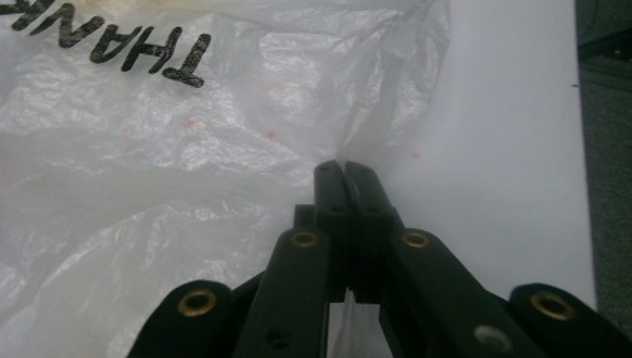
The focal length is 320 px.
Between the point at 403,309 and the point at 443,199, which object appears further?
the point at 443,199

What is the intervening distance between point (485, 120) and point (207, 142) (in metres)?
0.140

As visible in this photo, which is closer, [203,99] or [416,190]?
[416,190]

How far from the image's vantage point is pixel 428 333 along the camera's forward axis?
57 millimetres

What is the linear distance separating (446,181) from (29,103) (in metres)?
0.215

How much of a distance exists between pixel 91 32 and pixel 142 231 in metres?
0.125

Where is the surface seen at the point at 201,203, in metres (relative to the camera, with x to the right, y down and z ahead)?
(-0.053, 0.011, 0.153)

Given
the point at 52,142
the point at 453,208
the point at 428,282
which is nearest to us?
the point at 428,282

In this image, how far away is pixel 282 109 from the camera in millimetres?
170

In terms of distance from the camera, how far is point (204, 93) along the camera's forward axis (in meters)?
0.174

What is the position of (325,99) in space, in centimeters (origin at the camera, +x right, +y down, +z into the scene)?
(0.6, -4.2, 16.8)

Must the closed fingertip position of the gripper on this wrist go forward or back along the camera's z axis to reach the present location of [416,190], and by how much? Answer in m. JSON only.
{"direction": "forward", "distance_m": 0.032}

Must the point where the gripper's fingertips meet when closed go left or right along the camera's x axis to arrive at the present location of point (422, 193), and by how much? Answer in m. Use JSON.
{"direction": "right", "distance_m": 0.039}

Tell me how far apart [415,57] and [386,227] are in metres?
0.121

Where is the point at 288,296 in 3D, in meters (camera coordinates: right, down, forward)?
(-0.005, 0.021, 0.059)

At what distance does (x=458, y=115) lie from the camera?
0.161 metres

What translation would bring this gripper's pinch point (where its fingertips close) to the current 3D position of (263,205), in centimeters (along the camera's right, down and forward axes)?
(-3.3, 0.3, 3.7)

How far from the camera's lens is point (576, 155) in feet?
0.490

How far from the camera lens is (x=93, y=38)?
0.602 feet

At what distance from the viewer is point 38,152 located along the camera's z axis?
0.533 ft

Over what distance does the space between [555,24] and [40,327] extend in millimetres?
280

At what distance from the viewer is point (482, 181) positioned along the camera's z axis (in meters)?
0.145

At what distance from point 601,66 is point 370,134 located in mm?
1341

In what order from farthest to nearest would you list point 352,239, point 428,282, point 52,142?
point 52,142 > point 352,239 > point 428,282

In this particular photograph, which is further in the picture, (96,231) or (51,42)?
(51,42)

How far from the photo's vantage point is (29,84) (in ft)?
0.565

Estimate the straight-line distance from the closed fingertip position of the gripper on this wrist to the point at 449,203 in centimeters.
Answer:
5.8
